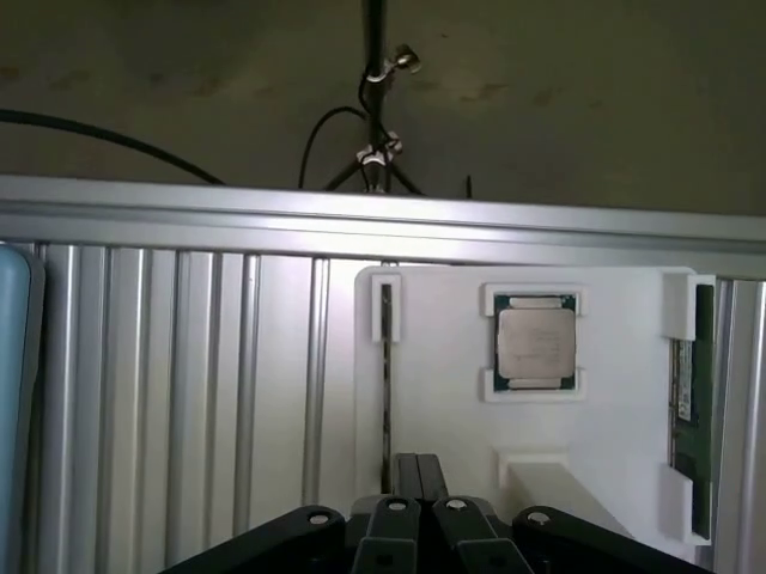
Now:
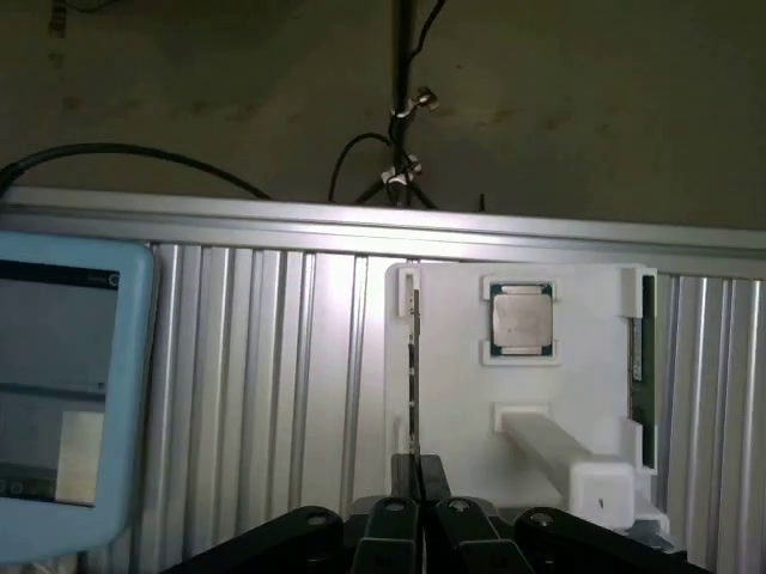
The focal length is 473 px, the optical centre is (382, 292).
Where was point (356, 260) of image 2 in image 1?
[314, 263]
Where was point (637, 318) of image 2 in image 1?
[686, 340]
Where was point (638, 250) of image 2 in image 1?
[680, 247]
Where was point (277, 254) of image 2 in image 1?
[208, 256]
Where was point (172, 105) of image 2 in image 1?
[125, 76]
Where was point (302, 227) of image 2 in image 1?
[243, 221]
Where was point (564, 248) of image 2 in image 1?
[587, 245]
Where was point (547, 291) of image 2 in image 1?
[569, 304]
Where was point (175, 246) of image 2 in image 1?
[70, 247]
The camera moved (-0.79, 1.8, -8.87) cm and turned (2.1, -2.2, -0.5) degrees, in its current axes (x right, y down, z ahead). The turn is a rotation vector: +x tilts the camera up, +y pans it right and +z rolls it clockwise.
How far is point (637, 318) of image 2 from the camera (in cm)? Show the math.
In image 1: (686, 340)
Lens distortion: small
Without the rotation = (686, 340) rotated by (-2.1, 2.2, 0.5) degrees = (713, 362)
Shift in x = 713 - 637 = 76 px
Pixels from centre = 713 - 382 = 331 px
Depth = (focal length × move right - pixels from centre × move ahead) / shift = (473 × (-0.79) - 331 × (-8.87)) / 76 = (-373.67 - (-2935.97)) / 76 = 2562.3 / 76 = 33.7 cm
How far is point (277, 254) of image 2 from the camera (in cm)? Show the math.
In image 1: (208, 256)
Lens distortion: small
Without the rotation = (208, 256) rotated by (-2.1, 2.2, 0.5) degrees = (229, 272)
Shift in x = 229 - 277 = -48 px
Pixels from centre = 229 - 382 = -153 px
Depth = (focal length × move right - pixels from centre × move ahead) / shift = (473 × (-0.79) - (-153) × (-8.87)) / (-48) = (-373.67 - 1357.11) / (-48) = -1730.78 / (-48) = 36.1 cm
